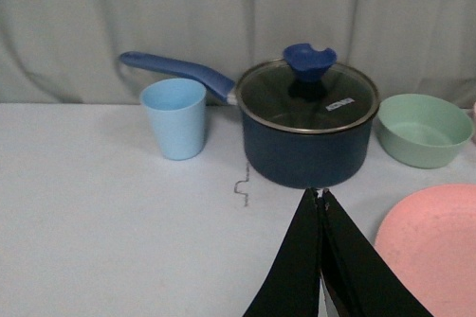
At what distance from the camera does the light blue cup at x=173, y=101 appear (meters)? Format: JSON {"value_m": 0.486}
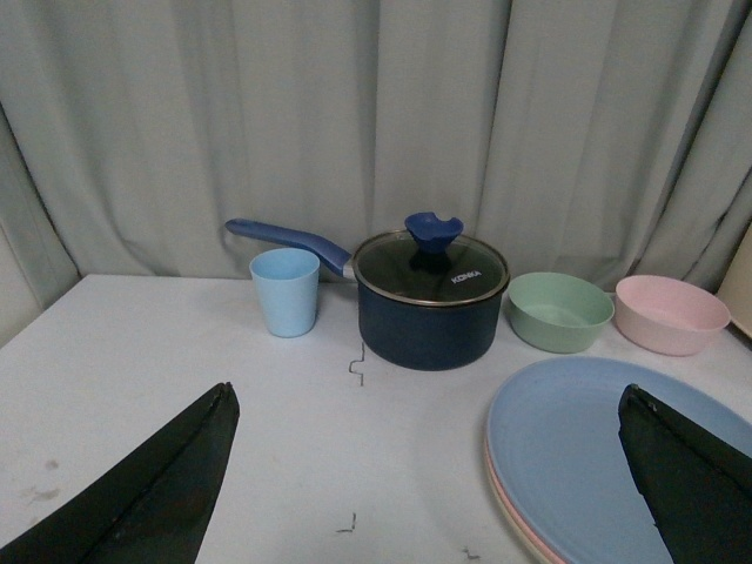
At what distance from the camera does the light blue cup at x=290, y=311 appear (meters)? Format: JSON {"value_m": 0.515}
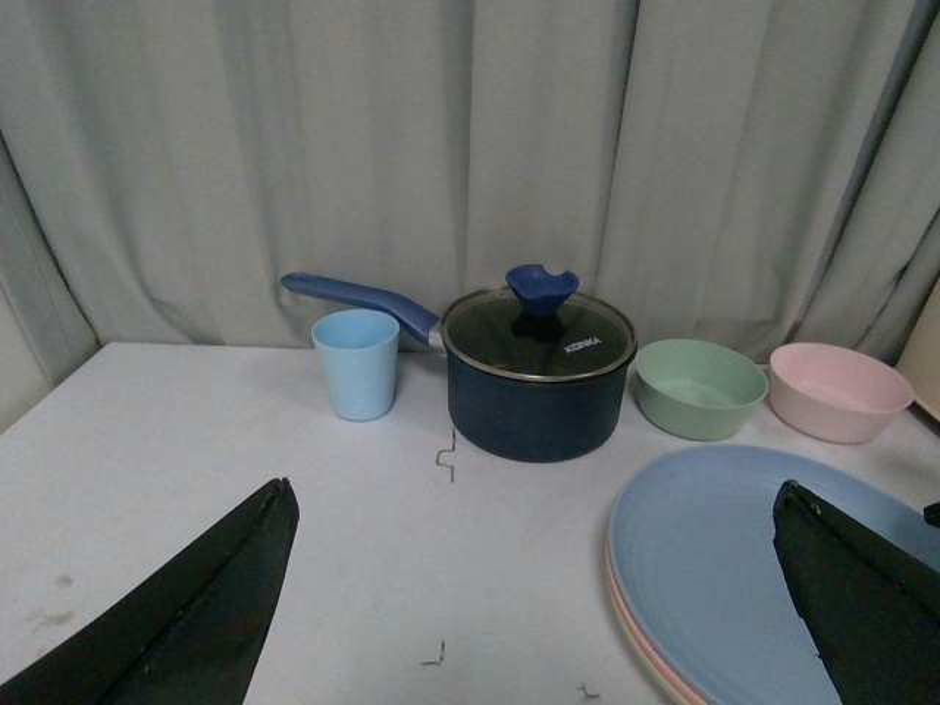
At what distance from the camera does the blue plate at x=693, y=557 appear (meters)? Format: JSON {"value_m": 0.399}
